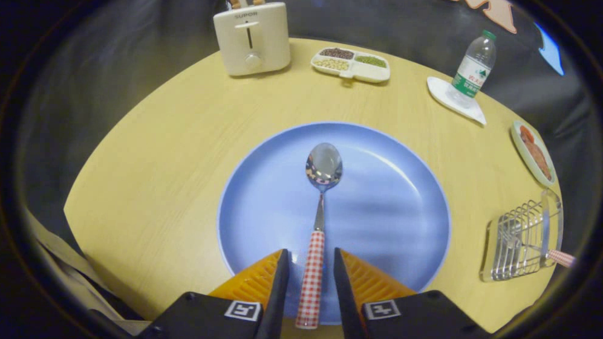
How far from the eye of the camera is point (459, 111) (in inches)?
11.01

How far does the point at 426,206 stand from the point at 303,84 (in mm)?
297

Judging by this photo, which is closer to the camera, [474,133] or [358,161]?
[358,161]

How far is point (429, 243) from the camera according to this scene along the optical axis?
144mm

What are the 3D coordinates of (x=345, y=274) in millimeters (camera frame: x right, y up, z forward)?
(26, -76, 106)

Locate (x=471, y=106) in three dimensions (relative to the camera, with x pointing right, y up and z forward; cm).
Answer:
(36.7, 16.5, 29.0)

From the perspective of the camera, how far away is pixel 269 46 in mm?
287

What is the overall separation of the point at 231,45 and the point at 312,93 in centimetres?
18.8

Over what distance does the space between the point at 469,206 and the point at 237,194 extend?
27.1 cm

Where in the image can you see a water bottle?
(475, 70)

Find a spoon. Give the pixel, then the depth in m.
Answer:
(323, 165), 0.200 m

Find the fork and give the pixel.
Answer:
(560, 258)

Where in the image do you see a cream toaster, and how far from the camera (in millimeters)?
(251,38), 262 millimeters

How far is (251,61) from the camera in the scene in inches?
11.93

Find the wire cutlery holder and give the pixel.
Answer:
(519, 245)

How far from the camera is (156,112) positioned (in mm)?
312

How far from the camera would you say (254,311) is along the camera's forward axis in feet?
0.20

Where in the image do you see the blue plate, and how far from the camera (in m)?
(383, 203), 0.185 m

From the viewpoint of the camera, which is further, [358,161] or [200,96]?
[200,96]

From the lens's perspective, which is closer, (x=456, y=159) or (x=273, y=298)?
(x=273, y=298)

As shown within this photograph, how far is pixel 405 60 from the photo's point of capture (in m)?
0.43

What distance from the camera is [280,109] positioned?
284 mm

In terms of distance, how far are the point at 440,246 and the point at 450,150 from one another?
179 millimetres
